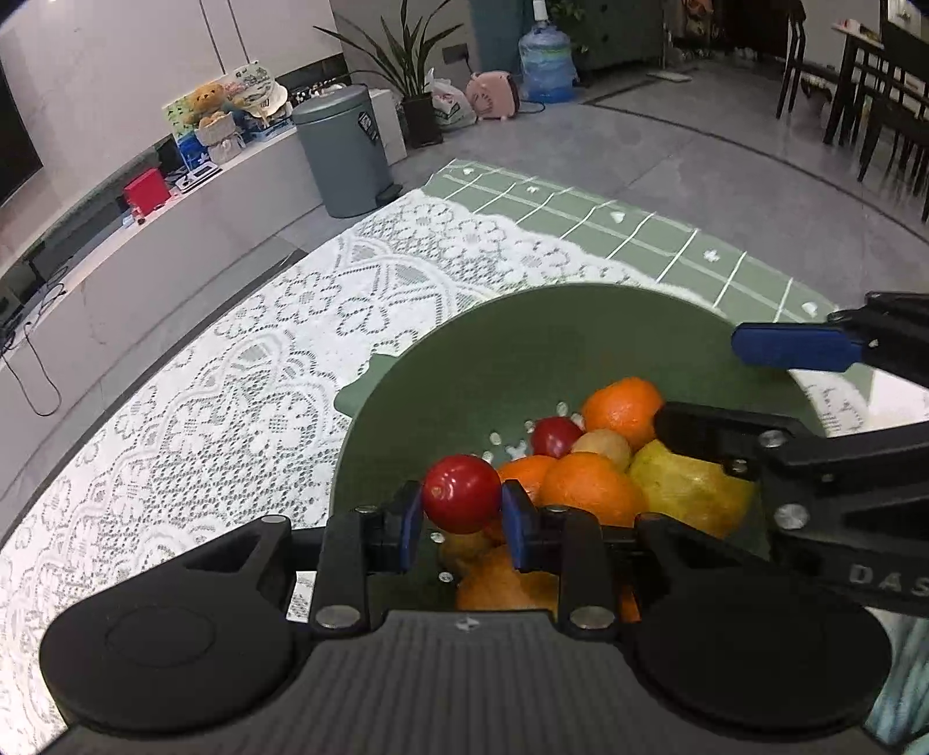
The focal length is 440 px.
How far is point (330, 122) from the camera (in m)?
1.045
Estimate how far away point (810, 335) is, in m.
0.123
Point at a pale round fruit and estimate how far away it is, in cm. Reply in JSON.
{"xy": [598, 439], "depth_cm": 17.9}
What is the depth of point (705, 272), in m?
0.309
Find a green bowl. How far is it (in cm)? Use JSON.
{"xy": [521, 358], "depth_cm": 21.9}
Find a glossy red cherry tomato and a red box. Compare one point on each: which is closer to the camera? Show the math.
Glossy red cherry tomato: at (459, 486), depth ≈ 14.4 cm
Red box: at (146, 192), depth ≈ 99.8 cm
Compare the depths: 14.4 < 99.8
Answer: glossy red cherry tomato
